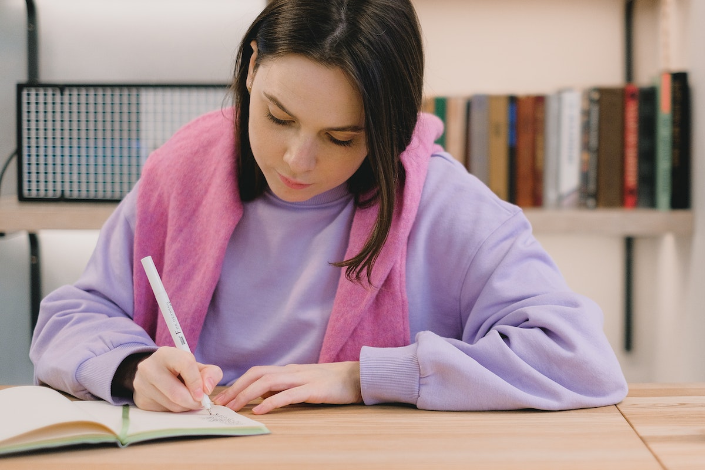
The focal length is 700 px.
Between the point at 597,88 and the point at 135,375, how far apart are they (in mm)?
1190

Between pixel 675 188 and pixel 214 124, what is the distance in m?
1.00

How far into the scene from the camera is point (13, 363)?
1.73 m

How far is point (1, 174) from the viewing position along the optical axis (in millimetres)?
1628

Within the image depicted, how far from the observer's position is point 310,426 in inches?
29.4

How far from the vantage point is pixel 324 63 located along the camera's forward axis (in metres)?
0.81

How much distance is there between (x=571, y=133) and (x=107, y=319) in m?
1.08

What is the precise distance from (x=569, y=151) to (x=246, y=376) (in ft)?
3.35

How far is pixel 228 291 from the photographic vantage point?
1.06 metres

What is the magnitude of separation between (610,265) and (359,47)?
4.18ft

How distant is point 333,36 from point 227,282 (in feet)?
1.38

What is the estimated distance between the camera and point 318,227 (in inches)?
42.1

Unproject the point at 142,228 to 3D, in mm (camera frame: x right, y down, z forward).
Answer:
(-314, -9, 1054)

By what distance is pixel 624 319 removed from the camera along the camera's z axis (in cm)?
185

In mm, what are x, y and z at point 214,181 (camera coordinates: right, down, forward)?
(-208, -80, 1065)

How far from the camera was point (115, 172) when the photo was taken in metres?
1.56

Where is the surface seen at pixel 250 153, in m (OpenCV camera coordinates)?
(-0.15, -0.12, 1.06)

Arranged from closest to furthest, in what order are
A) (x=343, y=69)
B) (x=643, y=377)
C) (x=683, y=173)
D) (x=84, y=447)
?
1. (x=84, y=447)
2. (x=343, y=69)
3. (x=683, y=173)
4. (x=643, y=377)

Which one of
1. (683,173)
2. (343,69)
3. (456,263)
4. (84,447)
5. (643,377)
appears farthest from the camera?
(643,377)

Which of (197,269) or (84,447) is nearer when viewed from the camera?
(84,447)

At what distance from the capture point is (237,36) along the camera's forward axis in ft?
5.78

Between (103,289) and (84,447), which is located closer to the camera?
(84,447)

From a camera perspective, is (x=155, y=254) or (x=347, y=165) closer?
(x=347, y=165)
